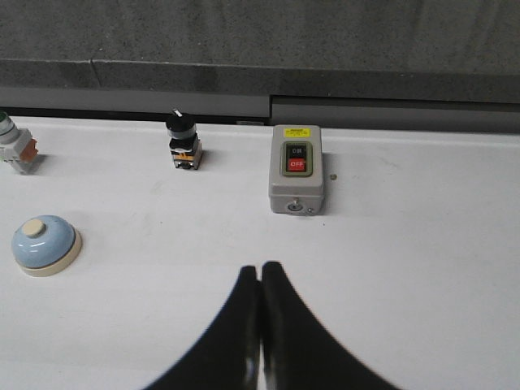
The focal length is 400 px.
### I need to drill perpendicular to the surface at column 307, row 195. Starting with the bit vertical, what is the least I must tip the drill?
Approximately 89°.

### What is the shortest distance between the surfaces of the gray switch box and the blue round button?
Approximately 20.3 cm.

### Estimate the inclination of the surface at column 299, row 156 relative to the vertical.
Approximately 88°.

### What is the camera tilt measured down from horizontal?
Approximately 49°.

